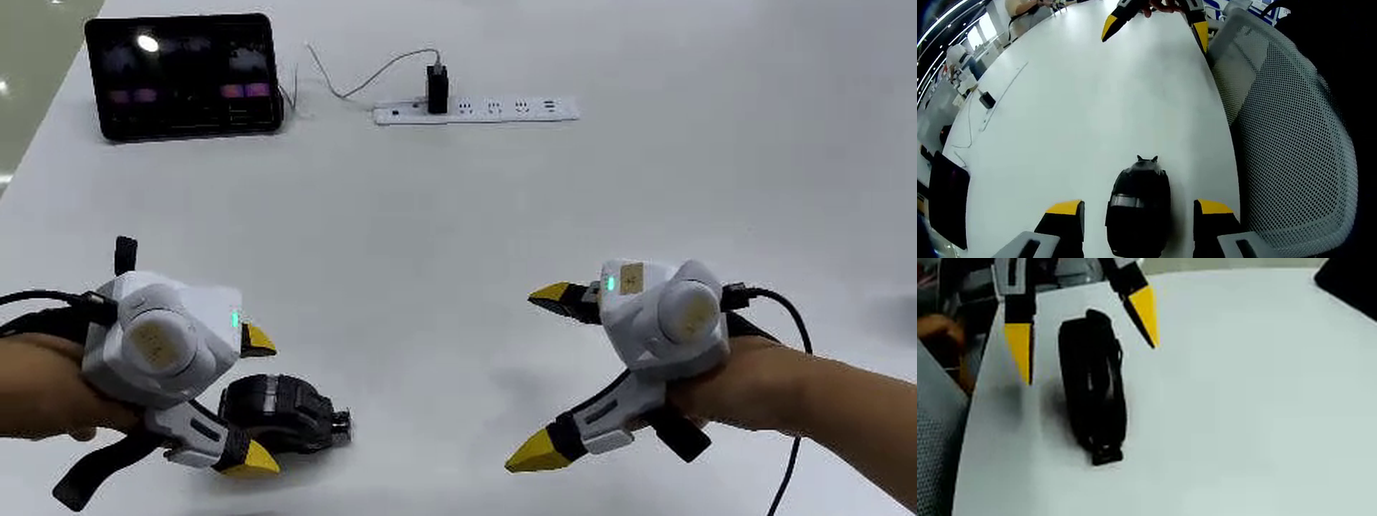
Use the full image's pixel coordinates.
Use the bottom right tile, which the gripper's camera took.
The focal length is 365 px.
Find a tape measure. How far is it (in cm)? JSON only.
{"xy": [1095, 382], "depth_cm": 26.7}
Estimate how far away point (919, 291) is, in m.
0.90
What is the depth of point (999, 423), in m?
0.30
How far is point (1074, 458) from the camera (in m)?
0.27
